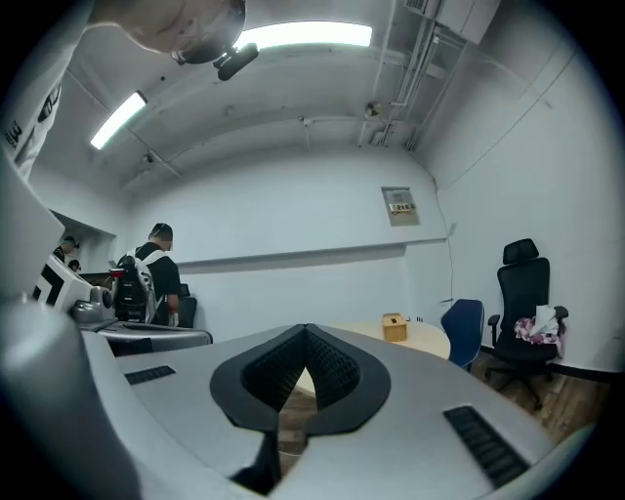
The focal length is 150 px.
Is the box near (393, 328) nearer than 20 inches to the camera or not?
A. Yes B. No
B
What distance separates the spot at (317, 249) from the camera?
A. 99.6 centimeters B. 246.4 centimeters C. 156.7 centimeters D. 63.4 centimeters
C
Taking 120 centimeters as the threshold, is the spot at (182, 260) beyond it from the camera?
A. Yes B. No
A
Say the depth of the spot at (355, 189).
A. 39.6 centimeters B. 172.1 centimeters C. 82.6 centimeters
B
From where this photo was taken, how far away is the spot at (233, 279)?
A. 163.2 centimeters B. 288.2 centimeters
A
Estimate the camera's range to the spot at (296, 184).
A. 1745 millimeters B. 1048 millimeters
A
